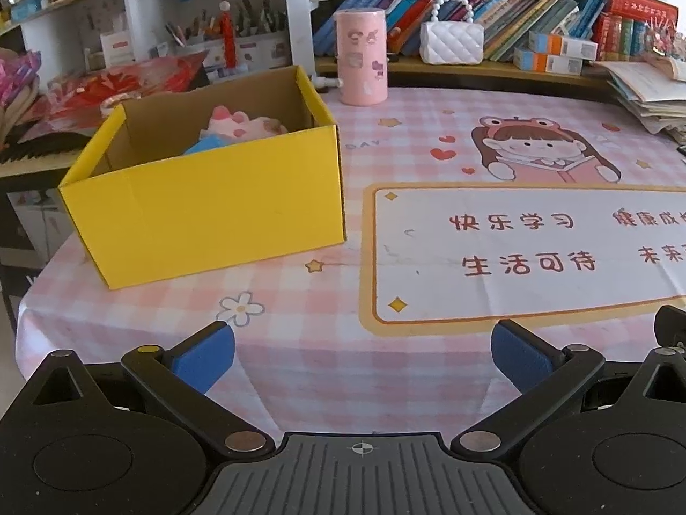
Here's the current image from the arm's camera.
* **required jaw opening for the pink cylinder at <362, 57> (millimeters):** 84
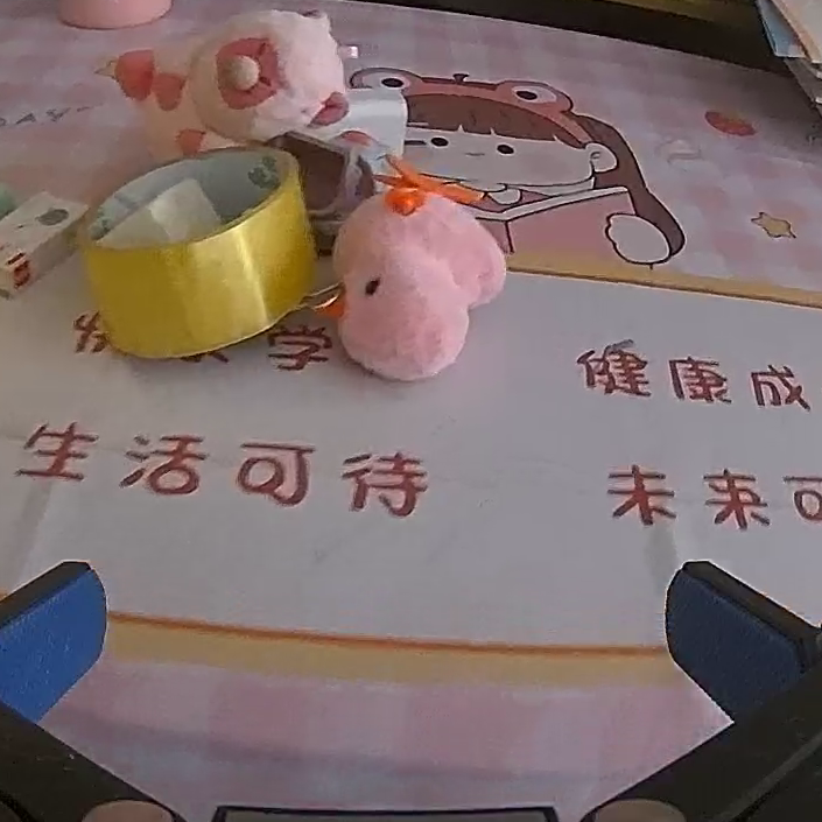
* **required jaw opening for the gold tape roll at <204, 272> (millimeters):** 84
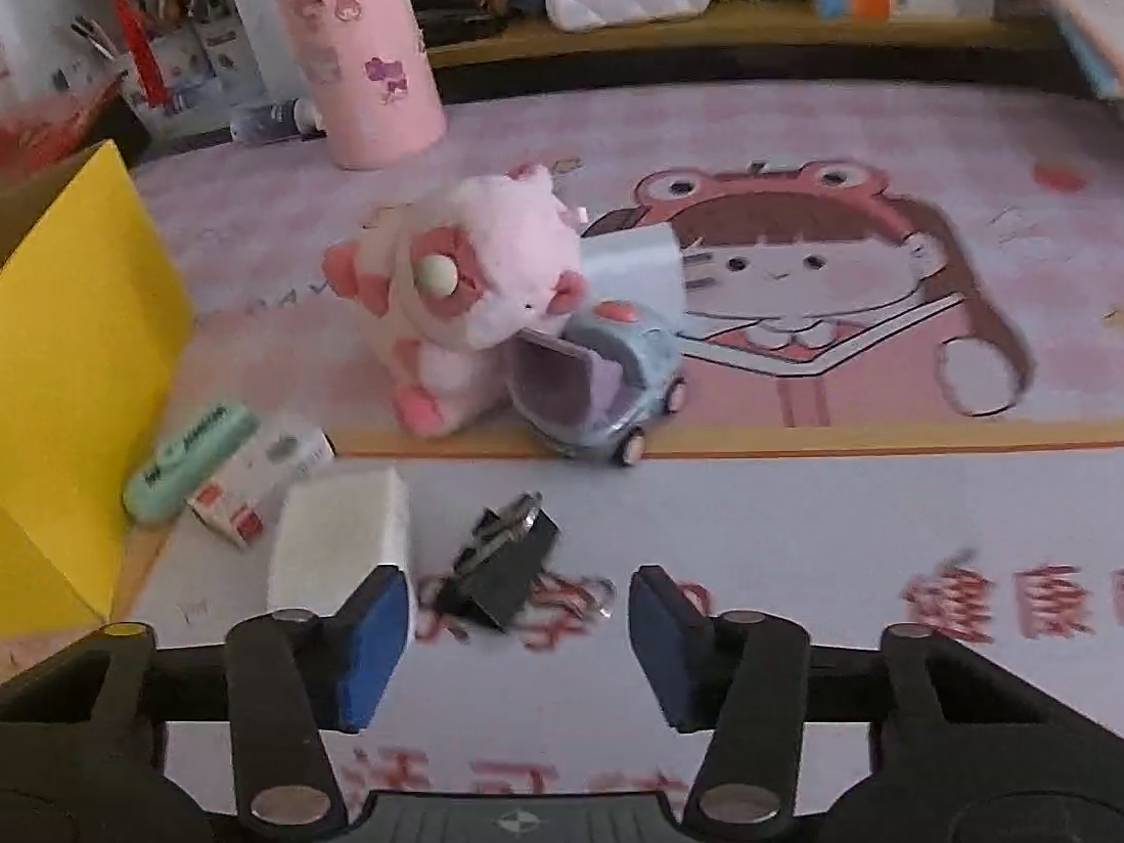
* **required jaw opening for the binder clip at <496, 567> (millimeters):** 27
